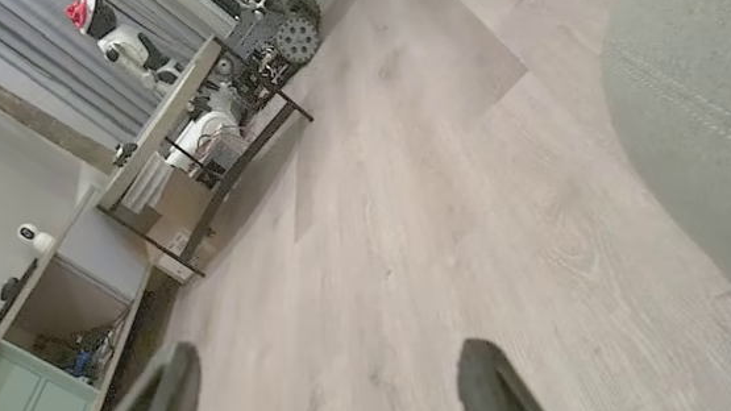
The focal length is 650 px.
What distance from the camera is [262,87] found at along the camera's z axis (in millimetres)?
3578

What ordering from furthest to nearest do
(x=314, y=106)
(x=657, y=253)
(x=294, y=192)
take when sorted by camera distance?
(x=314, y=106) > (x=294, y=192) > (x=657, y=253)

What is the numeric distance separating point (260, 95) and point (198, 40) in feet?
1.689

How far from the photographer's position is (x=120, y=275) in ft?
7.703

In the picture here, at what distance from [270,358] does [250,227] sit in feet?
2.950

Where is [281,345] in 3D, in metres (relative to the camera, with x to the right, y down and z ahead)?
(-0.195, 0.326, 1.488)

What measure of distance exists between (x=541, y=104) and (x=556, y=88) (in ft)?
0.119

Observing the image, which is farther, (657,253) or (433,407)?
(433,407)

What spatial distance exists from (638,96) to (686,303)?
15.07 inches

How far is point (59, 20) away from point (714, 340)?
12.032 ft

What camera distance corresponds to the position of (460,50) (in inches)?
67.07

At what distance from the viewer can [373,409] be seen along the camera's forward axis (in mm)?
1043

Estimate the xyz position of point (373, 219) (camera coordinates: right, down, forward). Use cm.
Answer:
(1.7, 3.5, 150.5)

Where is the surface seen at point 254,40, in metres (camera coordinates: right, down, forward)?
(-0.568, -0.837, 3.395)

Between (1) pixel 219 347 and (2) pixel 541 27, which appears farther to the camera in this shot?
(1) pixel 219 347

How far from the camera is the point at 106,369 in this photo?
201.9 cm

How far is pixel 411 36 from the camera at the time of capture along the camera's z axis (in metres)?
2.135

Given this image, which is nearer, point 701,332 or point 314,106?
point 701,332

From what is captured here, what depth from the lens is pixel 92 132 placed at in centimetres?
333.3

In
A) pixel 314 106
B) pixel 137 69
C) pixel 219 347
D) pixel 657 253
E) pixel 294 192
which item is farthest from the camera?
pixel 137 69

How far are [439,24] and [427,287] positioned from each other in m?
1.086

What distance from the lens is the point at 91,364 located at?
6.887 ft

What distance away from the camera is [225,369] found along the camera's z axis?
5.554ft
